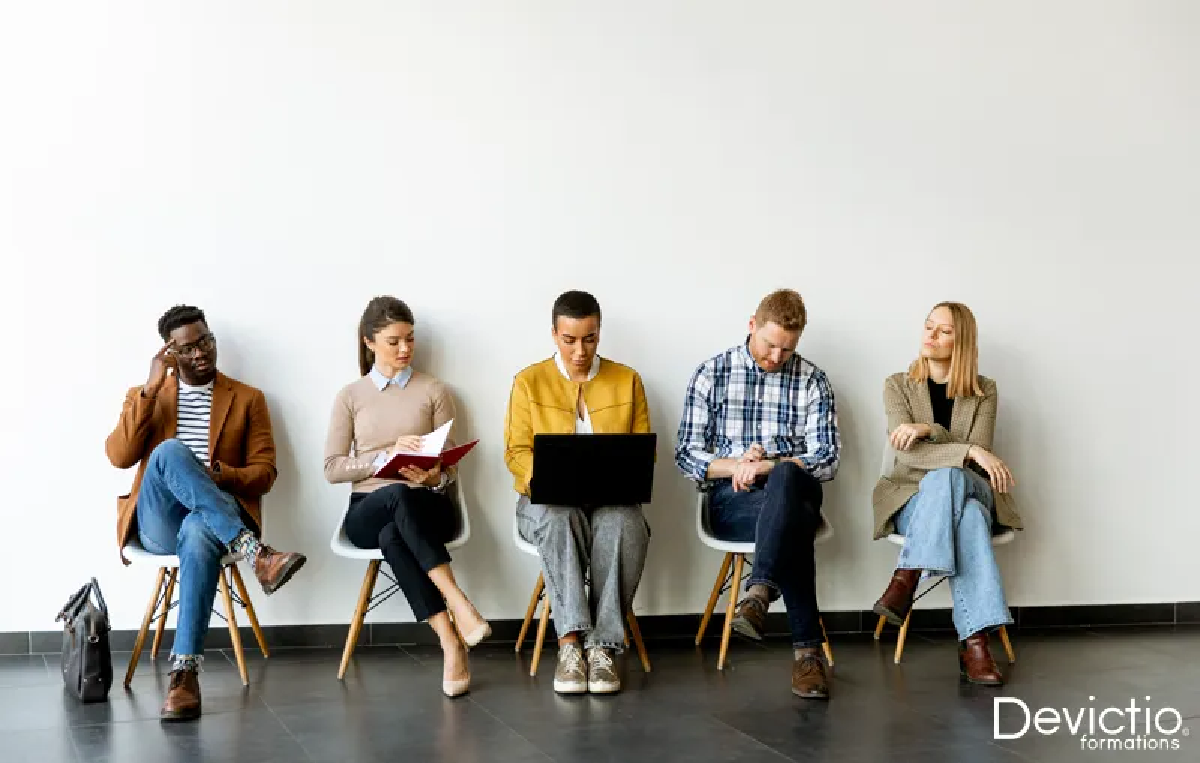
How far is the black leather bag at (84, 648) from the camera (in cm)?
376.8
